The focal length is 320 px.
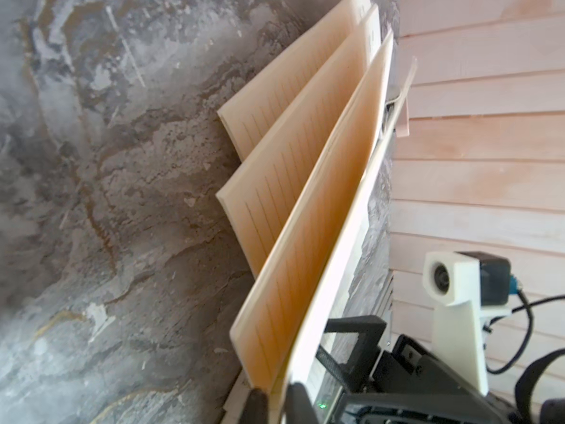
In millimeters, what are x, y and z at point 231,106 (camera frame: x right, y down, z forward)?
(-27, -51, 167)

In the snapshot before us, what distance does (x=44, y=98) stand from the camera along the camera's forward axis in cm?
9.7

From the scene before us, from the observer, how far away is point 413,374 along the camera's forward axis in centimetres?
24.6

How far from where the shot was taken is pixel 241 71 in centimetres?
17.6

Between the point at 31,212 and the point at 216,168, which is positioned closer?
the point at 31,212

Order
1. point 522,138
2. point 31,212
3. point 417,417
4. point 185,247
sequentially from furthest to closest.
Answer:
point 522,138 > point 417,417 > point 185,247 > point 31,212

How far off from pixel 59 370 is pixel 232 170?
0.367ft

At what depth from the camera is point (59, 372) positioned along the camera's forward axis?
10.8 centimetres

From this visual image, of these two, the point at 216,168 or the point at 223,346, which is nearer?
the point at 216,168

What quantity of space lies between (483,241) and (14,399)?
638 mm

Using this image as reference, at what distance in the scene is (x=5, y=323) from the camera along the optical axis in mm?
93

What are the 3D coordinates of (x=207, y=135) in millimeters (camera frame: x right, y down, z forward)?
(-37, -35, 158)

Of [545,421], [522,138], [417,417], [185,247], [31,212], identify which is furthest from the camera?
[522,138]

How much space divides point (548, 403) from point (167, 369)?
0.262 m

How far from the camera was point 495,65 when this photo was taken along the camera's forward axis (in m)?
0.478

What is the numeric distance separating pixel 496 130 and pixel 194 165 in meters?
0.521

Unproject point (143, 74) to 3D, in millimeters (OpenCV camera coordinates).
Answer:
(-54, -50, 125)

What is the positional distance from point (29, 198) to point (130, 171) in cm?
3.5

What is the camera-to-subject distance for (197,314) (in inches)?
6.52

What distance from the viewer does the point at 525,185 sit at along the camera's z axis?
50.8 centimetres

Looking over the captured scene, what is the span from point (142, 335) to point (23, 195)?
0.233ft

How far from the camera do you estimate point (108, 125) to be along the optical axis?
0.114 meters

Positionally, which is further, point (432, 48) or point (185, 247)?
point (432, 48)
